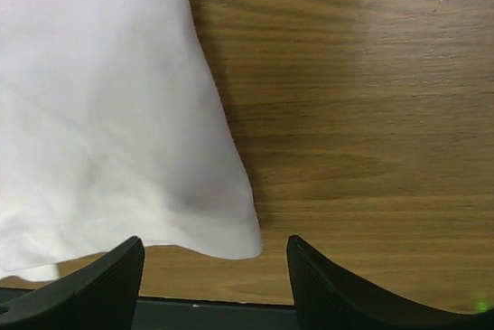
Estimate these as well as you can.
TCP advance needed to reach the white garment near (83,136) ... 3.9 cm
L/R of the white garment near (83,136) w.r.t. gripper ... left
